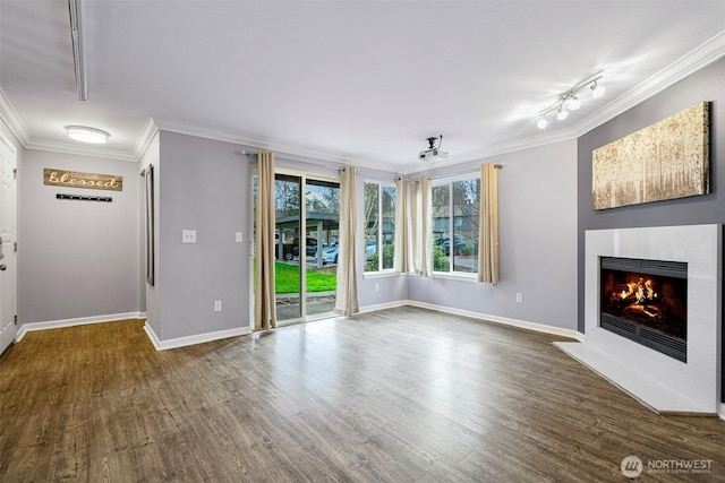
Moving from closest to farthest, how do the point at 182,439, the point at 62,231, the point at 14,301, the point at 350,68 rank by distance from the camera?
the point at 182,439 → the point at 350,68 → the point at 14,301 → the point at 62,231

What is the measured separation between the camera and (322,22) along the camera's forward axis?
82.7 inches

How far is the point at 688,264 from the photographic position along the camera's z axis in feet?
8.45

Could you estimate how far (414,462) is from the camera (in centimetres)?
186

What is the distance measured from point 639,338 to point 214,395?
152 inches

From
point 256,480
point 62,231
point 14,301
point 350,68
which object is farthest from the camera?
point 62,231

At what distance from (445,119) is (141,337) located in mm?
4776

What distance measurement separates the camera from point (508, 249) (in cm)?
486

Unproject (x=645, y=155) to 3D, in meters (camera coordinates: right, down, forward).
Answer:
(2.63, -0.80, 3.04)

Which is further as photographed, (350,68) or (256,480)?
(350,68)

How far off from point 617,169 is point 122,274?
691 cm

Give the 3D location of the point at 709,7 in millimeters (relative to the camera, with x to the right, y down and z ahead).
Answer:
(2134, -1441, 2002)

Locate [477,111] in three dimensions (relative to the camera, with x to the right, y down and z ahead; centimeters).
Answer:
(127, -144, 359)

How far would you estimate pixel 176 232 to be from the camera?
3.92 meters

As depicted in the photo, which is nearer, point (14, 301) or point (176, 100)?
point (176, 100)

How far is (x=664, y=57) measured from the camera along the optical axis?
253 centimetres

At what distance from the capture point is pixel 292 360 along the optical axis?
3471 mm

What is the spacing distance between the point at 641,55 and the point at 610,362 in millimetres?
2785

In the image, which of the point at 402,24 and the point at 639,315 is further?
the point at 639,315

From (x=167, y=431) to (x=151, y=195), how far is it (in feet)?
10.4

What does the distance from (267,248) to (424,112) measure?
265 centimetres

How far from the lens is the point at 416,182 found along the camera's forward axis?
20.0 ft

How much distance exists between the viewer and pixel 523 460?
6.12ft
